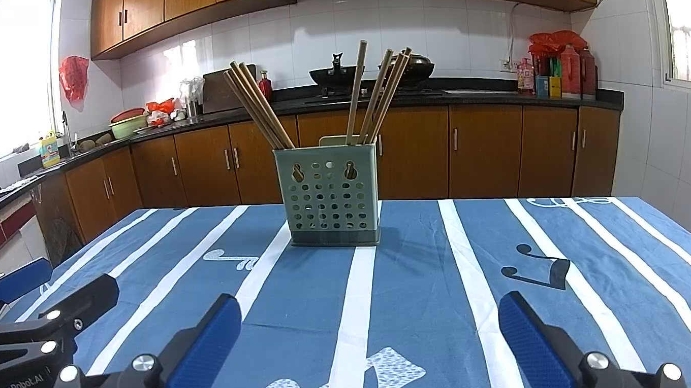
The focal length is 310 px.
If the dark music note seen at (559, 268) must end up exactly halfway across the photo, which way does it travel, left or right?
Answer: left
To push the dark music note out of the shot without it ever being centred, should the camera turn left or right?
Answer: left
